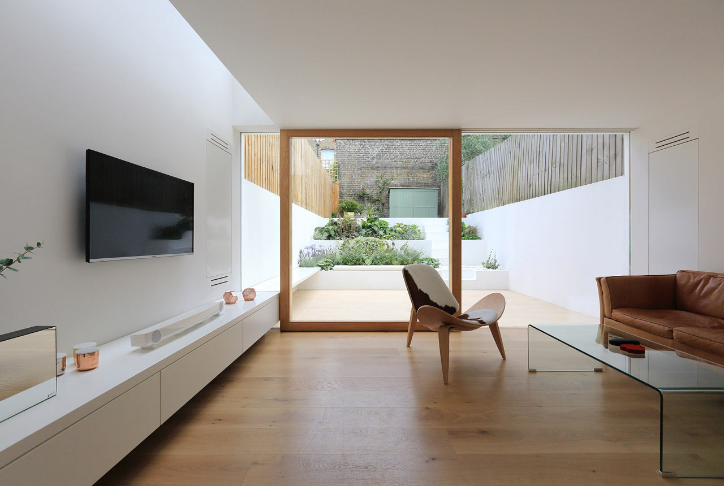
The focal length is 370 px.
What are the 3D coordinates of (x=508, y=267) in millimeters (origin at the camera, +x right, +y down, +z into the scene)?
(2411, 395, 6117)

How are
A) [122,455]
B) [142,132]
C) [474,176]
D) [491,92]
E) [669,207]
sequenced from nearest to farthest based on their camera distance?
1. [122,455]
2. [142,132]
3. [491,92]
4. [669,207]
5. [474,176]

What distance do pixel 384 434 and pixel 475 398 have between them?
79 cm

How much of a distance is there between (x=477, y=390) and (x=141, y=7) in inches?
144

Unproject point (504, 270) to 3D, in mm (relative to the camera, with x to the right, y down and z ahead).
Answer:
(2323, 448, 6082)

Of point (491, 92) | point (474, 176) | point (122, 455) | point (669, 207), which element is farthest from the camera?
point (474, 176)

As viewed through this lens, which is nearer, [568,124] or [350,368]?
[350,368]

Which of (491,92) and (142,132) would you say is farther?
(491,92)

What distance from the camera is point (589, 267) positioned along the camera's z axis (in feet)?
16.0

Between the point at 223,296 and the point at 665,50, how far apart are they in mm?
4073

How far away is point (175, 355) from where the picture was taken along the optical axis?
6.77ft

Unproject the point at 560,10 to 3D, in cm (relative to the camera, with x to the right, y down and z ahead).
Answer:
(114, -134, 214)

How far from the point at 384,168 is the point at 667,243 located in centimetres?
316

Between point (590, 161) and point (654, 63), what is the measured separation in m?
2.38

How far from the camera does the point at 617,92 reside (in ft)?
10.9

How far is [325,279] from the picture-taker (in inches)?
183

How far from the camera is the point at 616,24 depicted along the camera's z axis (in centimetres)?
228

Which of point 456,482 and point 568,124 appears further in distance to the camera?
point 568,124

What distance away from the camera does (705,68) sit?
2869 millimetres

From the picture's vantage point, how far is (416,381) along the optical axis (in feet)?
9.34

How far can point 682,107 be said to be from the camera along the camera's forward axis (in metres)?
3.74

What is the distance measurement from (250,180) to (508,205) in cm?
424

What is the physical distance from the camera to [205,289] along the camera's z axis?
3721 mm
